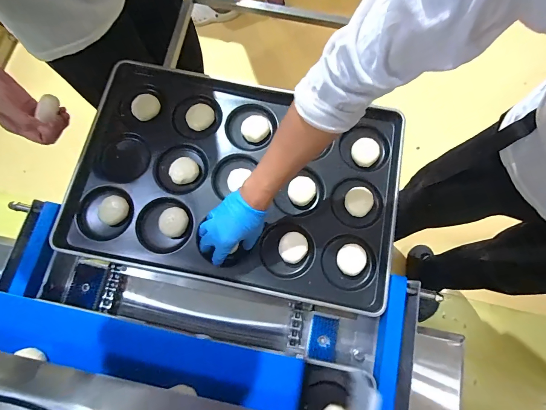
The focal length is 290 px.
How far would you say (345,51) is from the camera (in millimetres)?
307

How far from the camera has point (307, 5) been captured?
5.888 feet

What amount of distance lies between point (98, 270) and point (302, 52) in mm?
1526

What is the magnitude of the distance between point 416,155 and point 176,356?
1332 mm

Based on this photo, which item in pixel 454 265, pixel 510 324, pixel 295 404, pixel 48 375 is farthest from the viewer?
pixel 510 324

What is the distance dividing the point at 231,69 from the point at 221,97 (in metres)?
1.166

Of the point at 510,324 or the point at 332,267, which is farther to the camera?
the point at 510,324

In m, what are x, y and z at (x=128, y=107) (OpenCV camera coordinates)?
(-0.305, -0.206, 0.625)

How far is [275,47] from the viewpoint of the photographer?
159.7 cm

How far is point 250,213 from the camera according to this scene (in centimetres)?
46.1

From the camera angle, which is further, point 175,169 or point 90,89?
point 90,89

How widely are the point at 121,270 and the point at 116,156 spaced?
229 mm

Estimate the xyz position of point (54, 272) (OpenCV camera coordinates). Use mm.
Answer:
(-410, 127, 552)

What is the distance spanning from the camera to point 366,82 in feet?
1.030

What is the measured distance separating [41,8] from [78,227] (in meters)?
0.372

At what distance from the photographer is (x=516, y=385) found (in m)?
1.261

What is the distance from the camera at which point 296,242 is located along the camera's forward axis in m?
0.546

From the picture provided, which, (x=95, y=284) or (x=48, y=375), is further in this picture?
(x=95, y=284)

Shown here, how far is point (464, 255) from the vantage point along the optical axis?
1.061 m

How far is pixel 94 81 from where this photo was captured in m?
0.710

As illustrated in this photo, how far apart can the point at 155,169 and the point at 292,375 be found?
447 mm

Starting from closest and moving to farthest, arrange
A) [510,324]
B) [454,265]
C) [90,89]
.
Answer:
[90,89] < [454,265] < [510,324]

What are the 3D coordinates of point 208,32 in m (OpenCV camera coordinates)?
(-0.349, -0.927, 1.587)
